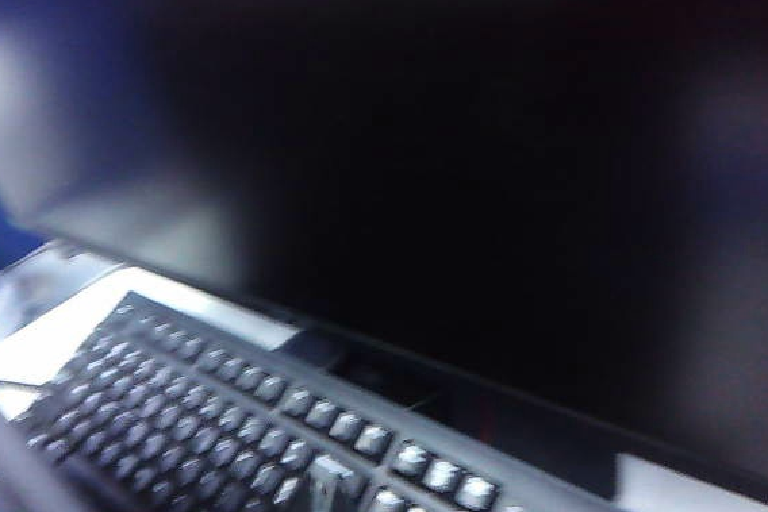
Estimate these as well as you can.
Operator: Measure the gap from the fingertips to the separate keyboard seen at [279, 428]. Report lengths in cm.
Robot: 28.7
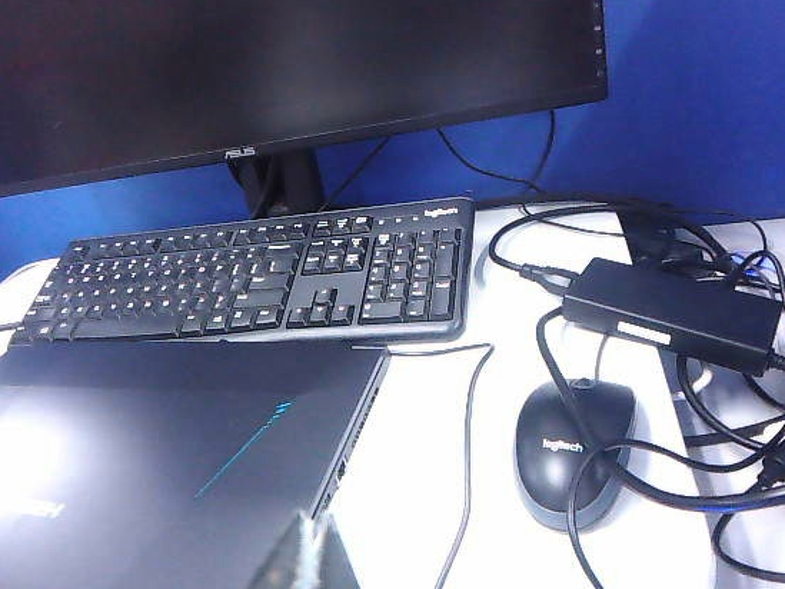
Operator: Measure the gap from the fingertips to the mouse seen at [572, 448]. Report lengths in cm.
Robot: 26.6
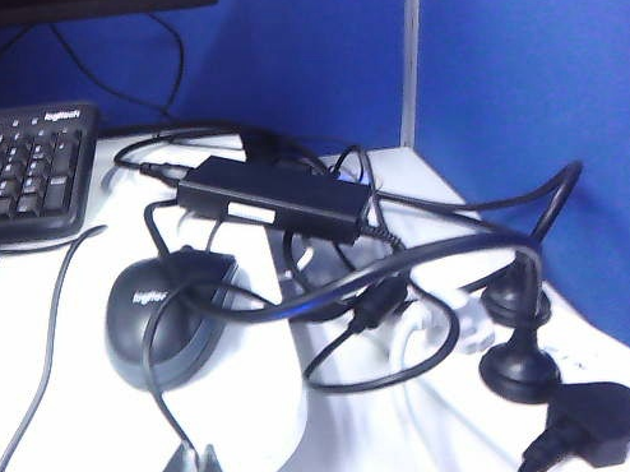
Operator: Measure the gap from the fingertips to the power adapter seen at [272, 195]. Report lengths in cm.
Robot: 30.7
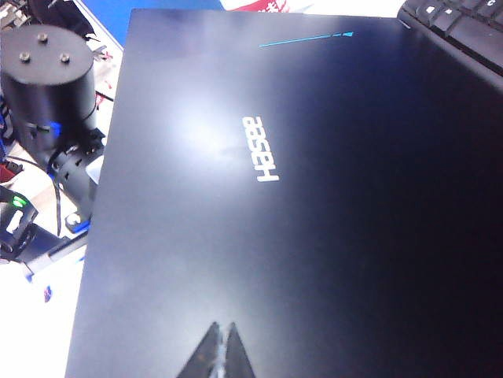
Operator: Measure the gap from the fingertips to the separate keyboard seen at [464, 24]. Report lengths in cm.
Robot: 30.8
